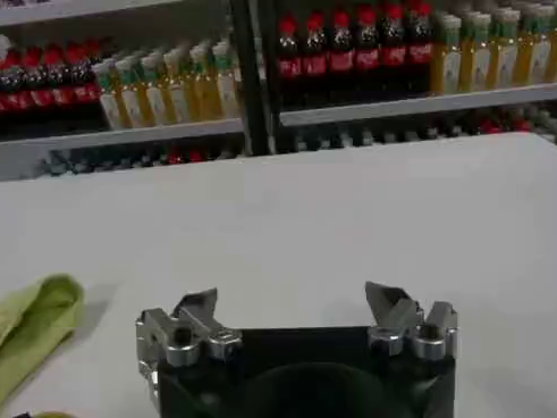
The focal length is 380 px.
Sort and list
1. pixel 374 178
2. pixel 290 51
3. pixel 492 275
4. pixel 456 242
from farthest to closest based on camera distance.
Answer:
1. pixel 290 51
2. pixel 374 178
3. pixel 456 242
4. pixel 492 275

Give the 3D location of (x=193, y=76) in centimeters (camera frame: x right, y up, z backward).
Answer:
(-24.9, 38.6, -111.1)

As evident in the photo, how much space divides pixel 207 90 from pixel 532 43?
89.5 cm

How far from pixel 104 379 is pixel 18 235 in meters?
0.323

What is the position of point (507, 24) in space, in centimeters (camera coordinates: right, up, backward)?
(59.3, 47.6, -96.2)

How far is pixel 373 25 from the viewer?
3.317 ft

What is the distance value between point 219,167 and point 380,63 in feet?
2.152

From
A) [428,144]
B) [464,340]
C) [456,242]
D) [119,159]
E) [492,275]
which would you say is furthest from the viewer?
[119,159]

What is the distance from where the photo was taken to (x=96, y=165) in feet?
4.493

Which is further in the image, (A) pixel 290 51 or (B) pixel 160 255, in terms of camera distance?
(A) pixel 290 51

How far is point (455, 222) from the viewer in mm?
408

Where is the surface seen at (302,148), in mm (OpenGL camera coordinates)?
(80, 201, -1257)

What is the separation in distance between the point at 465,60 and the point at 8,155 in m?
1.395

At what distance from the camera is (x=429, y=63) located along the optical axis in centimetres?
104.0

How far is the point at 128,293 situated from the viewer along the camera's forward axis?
369 mm

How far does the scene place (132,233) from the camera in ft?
1.550

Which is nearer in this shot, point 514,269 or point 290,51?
point 514,269

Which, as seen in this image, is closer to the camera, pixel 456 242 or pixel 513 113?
pixel 456 242

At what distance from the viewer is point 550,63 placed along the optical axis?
1002 mm

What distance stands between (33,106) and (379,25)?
3.481ft

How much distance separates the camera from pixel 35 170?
4.634ft

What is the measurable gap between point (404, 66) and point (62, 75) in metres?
0.995

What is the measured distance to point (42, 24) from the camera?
134.1 cm
